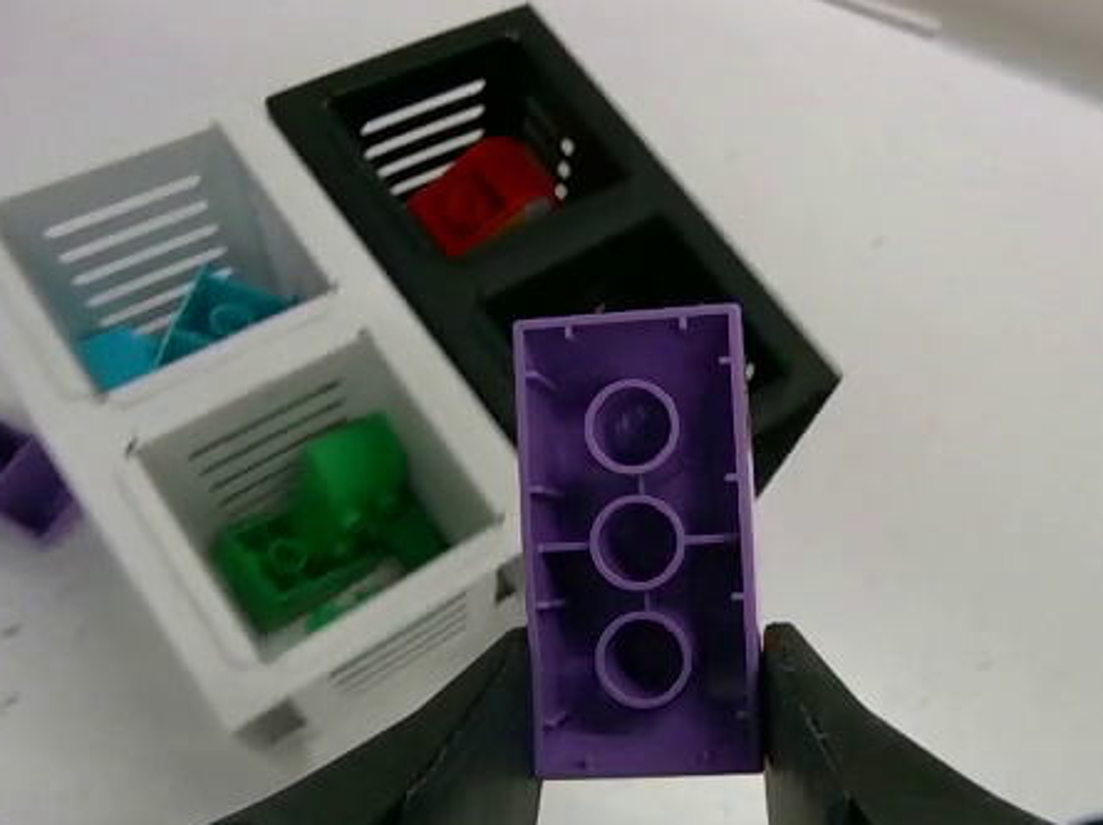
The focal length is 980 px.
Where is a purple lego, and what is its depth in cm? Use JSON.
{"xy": [638, 481], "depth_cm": 14.2}
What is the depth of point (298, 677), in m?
0.257
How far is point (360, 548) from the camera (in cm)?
35.8
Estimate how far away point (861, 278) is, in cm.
51.6
